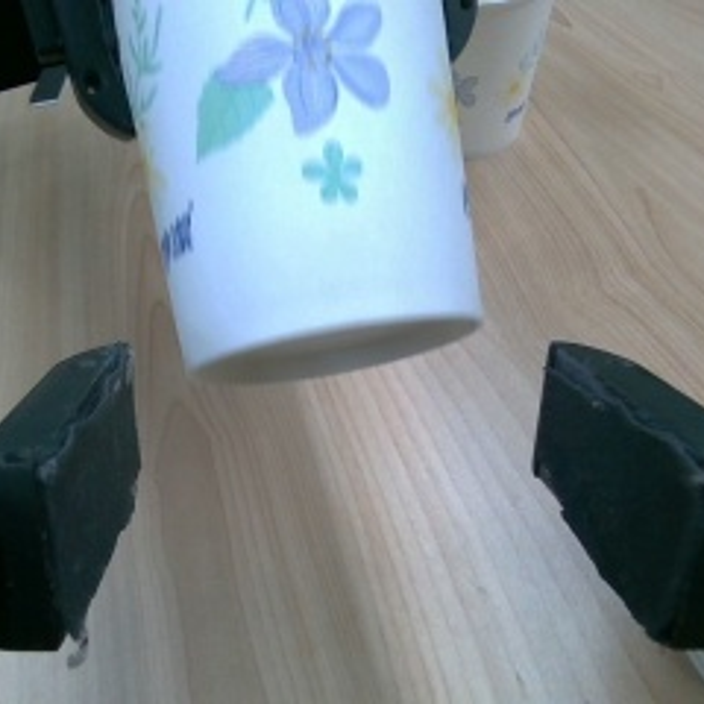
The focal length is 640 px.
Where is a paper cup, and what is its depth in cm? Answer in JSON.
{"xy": [288, 92], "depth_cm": 9.5}
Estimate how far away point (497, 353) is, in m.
0.246
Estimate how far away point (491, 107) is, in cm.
30.1
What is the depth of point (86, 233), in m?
0.337
